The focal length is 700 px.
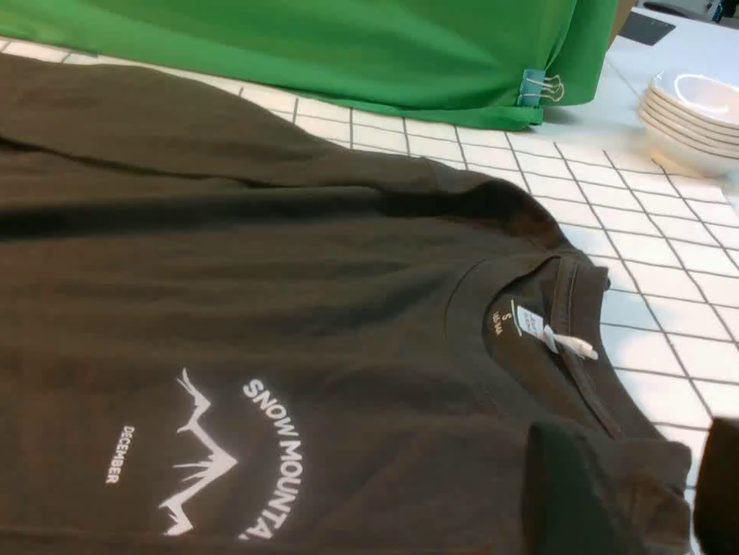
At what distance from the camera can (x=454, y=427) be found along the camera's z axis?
324 millimetres

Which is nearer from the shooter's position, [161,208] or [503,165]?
[161,208]

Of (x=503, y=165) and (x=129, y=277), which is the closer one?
(x=129, y=277)

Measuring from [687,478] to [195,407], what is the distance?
0.743 ft

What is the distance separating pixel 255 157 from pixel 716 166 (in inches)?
15.16

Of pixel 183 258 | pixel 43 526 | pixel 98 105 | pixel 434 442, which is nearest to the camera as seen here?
pixel 43 526

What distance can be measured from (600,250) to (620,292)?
5.1 centimetres

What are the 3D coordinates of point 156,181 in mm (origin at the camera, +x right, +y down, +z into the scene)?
(-135, -61, 449)

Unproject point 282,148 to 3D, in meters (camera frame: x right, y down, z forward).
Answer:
(-0.060, -0.088, 0.482)

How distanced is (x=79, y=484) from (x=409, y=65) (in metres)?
0.444

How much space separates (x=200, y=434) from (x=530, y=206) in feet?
0.870

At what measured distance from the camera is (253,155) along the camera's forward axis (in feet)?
1.561

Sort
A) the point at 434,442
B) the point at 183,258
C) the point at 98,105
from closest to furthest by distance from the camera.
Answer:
the point at 434,442, the point at 183,258, the point at 98,105

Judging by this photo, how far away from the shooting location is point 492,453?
0.313 m

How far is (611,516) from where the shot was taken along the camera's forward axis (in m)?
0.085

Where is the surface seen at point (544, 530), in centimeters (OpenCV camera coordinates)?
(2.1, 3.1, 8.4)

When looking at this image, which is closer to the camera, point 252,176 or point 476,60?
point 252,176

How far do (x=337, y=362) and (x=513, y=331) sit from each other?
96mm

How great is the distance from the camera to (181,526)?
26.0cm

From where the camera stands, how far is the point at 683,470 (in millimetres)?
301

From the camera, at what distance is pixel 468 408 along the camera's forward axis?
1.099 ft

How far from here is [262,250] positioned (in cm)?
41.8

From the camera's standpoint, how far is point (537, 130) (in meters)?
0.659
